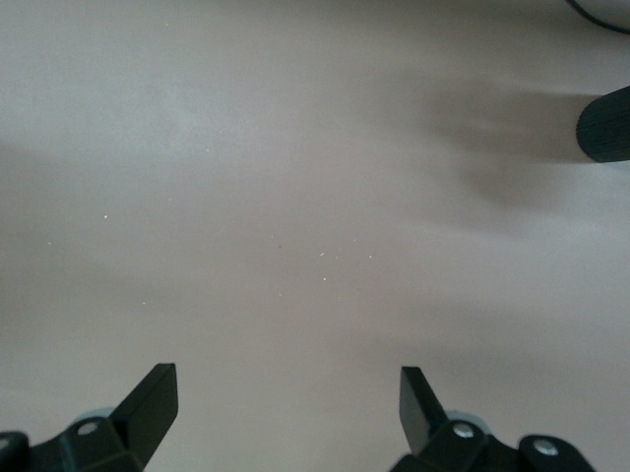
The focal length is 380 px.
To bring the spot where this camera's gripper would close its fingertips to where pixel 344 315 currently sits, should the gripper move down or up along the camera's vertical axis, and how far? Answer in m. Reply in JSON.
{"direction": "down", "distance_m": 0.061}

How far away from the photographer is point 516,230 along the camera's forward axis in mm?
567

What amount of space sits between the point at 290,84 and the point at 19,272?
0.52 m

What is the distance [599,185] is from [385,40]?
1.246 feet

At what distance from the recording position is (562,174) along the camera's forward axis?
1.824 ft

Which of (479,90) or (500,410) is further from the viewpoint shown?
(500,410)

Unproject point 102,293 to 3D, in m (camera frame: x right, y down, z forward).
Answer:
(-0.341, 0.089, 0.601)

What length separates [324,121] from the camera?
0.56 metres

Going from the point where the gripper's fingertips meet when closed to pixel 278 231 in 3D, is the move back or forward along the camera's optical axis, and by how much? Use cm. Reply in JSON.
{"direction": "forward", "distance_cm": 41.7}

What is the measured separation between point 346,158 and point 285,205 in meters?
0.11

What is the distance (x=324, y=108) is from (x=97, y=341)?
514 mm

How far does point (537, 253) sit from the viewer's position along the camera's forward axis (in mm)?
569

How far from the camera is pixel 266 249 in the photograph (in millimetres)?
584

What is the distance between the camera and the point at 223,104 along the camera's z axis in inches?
22.17

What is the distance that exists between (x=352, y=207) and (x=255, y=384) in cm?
32.2

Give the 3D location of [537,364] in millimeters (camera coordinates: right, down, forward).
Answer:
(343, 198, 587)

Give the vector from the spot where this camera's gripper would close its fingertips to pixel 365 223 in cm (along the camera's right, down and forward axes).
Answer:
(8.3, -8.1, 41.1)

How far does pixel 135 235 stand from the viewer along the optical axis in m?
0.59

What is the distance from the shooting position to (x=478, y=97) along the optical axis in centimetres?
54.9

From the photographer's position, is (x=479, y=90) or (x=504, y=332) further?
(x=504, y=332)

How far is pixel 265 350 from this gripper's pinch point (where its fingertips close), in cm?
45.9

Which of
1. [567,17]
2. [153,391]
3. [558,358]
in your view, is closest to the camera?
[153,391]

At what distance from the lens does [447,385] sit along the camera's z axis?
0.60 metres

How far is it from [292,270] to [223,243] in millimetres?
114

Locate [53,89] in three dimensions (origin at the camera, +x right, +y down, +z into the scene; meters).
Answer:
(-0.398, -0.223, 0.569)

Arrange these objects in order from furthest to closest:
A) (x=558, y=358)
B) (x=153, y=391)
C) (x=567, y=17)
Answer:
(x=558, y=358) → (x=567, y=17) → (x=153, y=391)

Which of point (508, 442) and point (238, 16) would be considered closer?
point (238, 16)
